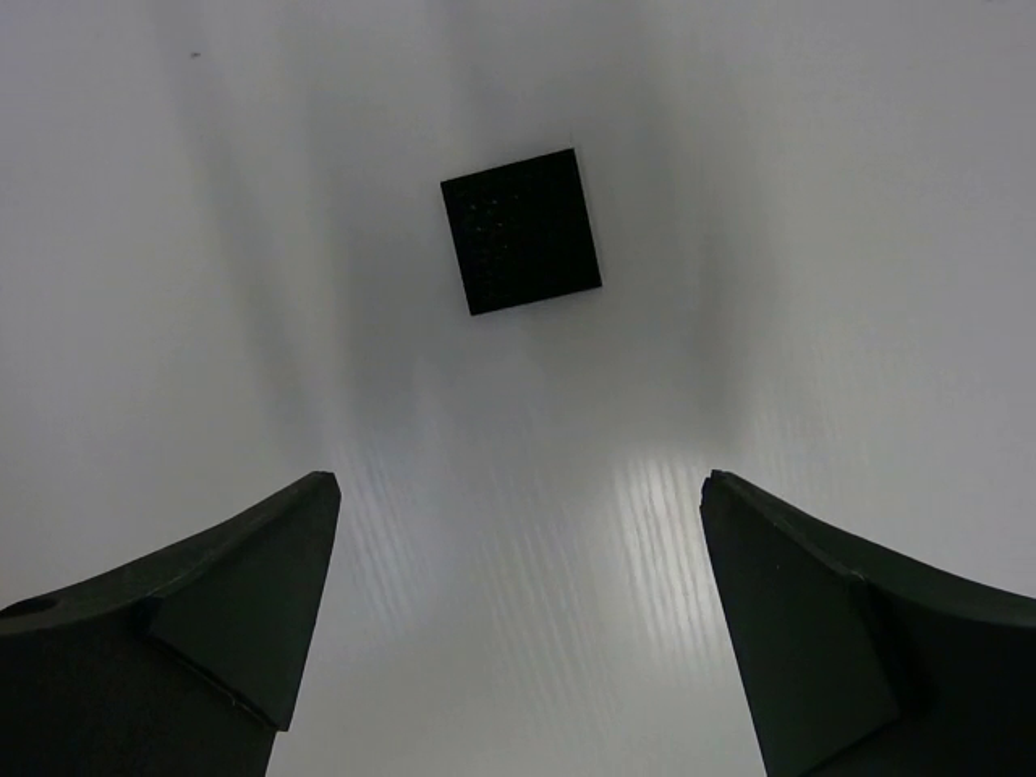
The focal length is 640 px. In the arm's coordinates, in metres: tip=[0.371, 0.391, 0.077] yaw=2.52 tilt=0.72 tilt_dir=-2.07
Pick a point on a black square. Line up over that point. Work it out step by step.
Black square: at (520, 222)
Spot straight below the gripper: (546, 422)
Gap right in the image ≈ -0.008 m
Gap up in the image ≈ 0.072 m
Image right, in the arm's axes = (cos(yaw), sin(yaw)) = (cos(2.52), sin(2.52)) = (-0.813, 0.582)
Image up, in the arm's axes = (-sin(yaw), cos(yaw)) = (-0.582, -0.813)
Move = gap right · image right + gap up · image up = -0.008 · (-0.813, 0.582) + 0.072 · (-0.582, -0.813) = (-0.035, -0.063) m
New position = tip + move = (0.371, 0.391) + (-0.035, -0.063) = (0.336, 0.328) m
Distance to move = √((-0.035)² + (-0.063)²) = 0.072 m
Lined up already (within 0.02 m)? 0.072 ≥ 0.02, so no
